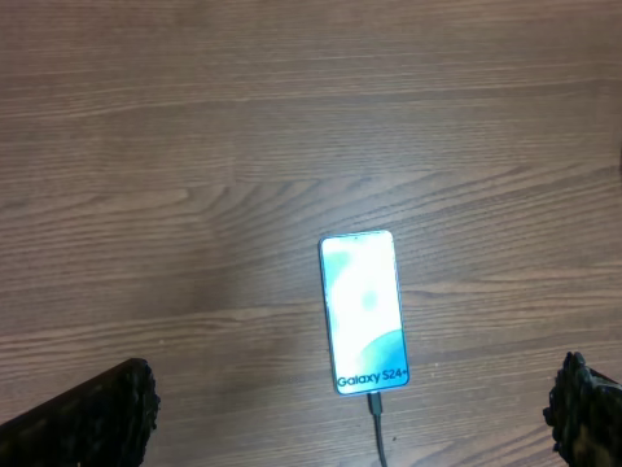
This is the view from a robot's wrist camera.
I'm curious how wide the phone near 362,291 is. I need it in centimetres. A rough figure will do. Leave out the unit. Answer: 7
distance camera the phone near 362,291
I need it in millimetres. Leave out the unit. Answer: 428
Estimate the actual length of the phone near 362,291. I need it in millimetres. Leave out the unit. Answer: 156
